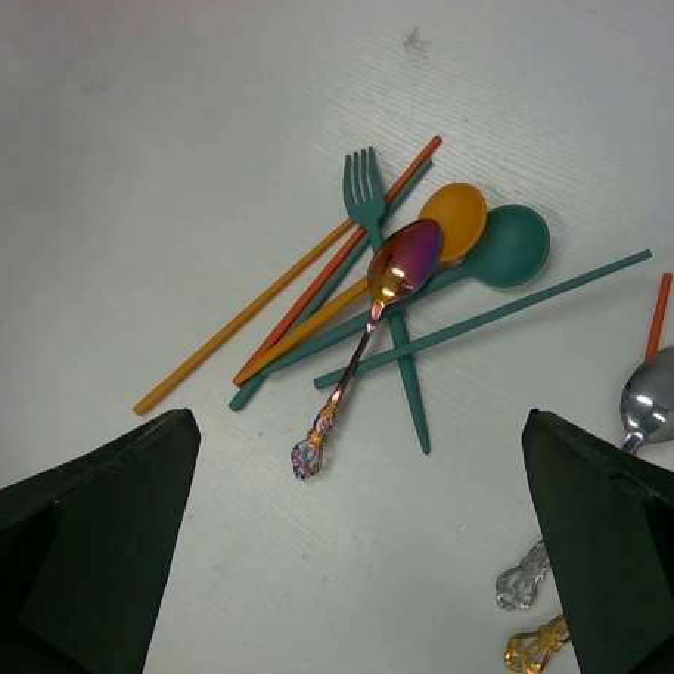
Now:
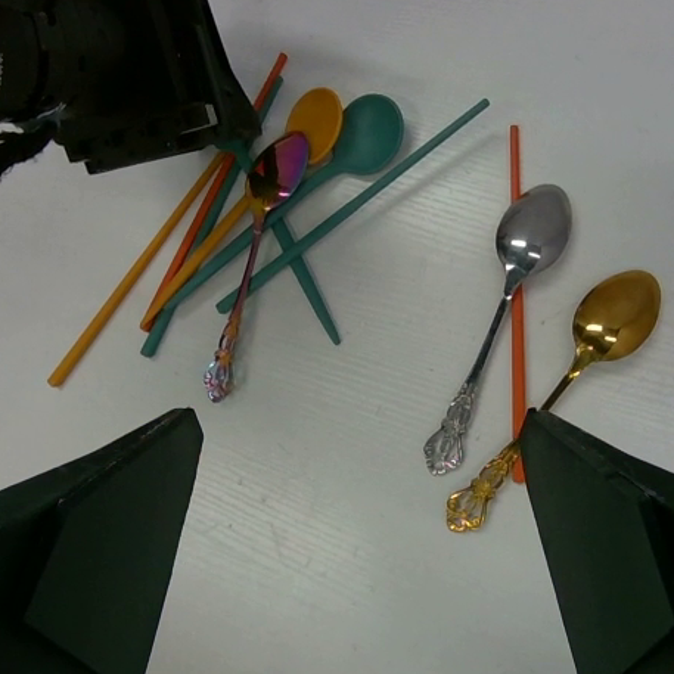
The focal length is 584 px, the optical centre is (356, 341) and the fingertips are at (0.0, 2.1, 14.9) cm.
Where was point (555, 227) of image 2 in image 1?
out of view
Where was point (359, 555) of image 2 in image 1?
[406, 660]
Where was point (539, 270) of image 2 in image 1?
[663, 438]
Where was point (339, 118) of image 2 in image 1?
[482, 221]
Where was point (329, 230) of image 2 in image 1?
[448, 338]
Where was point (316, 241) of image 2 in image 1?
[432, 344]
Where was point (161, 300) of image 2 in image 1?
[261, 360]
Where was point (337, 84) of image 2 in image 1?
[484, 182]
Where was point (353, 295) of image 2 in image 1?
[454, 406]
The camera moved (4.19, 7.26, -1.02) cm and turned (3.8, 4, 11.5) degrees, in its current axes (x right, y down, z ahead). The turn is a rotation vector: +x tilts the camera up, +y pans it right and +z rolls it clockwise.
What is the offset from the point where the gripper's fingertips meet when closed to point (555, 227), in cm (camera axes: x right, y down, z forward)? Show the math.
In image 1: out of view, so can't triangulate
Depth ≈ 29.1 cm
Right of the camera = (x - centre x) * depth / focal length = (555 - 356) * 29.1 / 584 = 9.9 cm
Down from the camera = (y - centre y) * depth / focal length = (227 - 341) * 29.1 / 584 = -5.7 cm
From the fingertips = (right, down, depth) - fingertips = (9.9, -5.7, 29.1) - (0.0, 2.1, 14.9) = (9.9, -7.8, 14.2) cm
Would the fingertips close on that exact spot? no
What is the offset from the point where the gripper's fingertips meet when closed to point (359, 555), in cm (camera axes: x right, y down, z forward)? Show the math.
In image 1: (406, 660)
Lens distortion: small
With the camera's turn undone = (406, 660) rotated by (-3.8, -4, -11.5) degrees = (435, 696)
Parallax in y = 696 - 555 = 141 px
Pixels from centre = 696 - 341 = 355 px
Depth = (focal length * move down - pixels from centre * move ahead) / parallax = (584 * 7.26 - 355 * (-1.02)) / 141 = (4239.84 - (-362.1)) / 141 = 4601.94 / 141 = 32.6 cm
Right of the camera = (x - centre x) * depth / focal length = (359 - 356) * 32.6 / 584 = 0.2 cm
Down from the camera = (y - centre y) * depth / focal length = (555 - 341) * 32.6 / 584 = 11.9 cm
From the fingertips = (right, down, depth) - fingertips = (0.2, 11.9, 32.6) - (0.0, 2.1, 14.9) = (0.2, 9.8, 17.7) cm
Would the fingertips close on that exact spot? no
